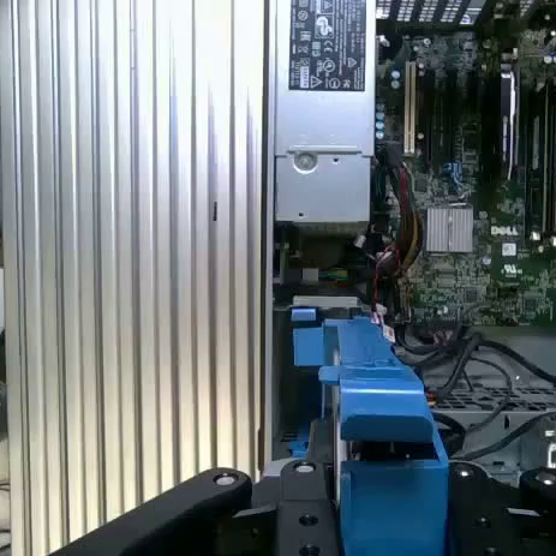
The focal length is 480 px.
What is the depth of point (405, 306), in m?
0.462
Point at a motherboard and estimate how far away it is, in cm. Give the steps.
Location: (548, 143)
Edges: (543, 27), (543, 326)
Size in pixels = 326 - 27 = 299 px
Physical size: about 28.5 cm
Distance = focal length * physical size / size in pixels = 480 * 28.5 / 299 = 45.8 cm
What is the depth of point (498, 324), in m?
0.465
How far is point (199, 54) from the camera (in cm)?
47.1
